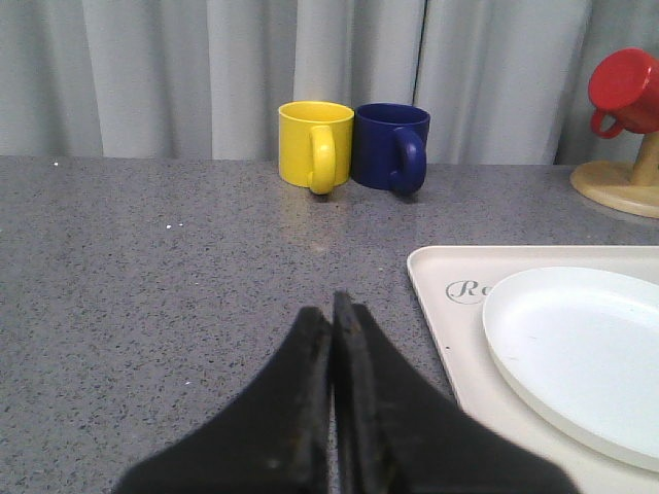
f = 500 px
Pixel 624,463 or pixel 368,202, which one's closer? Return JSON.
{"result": "pixel 624,463"}
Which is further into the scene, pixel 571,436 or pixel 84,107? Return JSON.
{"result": "pixel 84,107"}
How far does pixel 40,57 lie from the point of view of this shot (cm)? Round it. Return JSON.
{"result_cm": 62}
